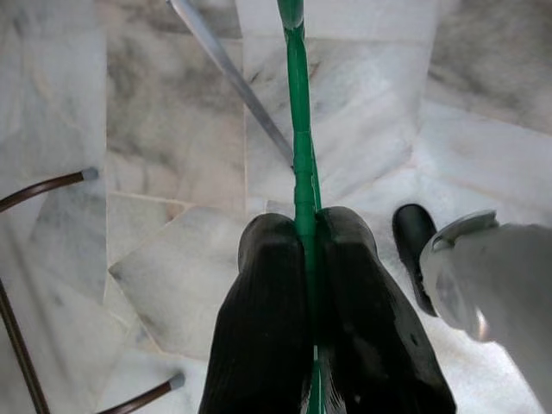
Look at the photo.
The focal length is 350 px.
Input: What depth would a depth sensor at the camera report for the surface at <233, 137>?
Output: That's 68.6 cm.
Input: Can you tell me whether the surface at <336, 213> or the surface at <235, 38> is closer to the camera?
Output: The surface at <336, 213> is in front.
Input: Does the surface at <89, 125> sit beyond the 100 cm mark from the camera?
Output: no
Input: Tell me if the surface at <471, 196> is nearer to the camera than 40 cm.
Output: no
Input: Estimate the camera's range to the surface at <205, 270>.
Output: The camera is 70.1 cm from the surface at <205, 270>.
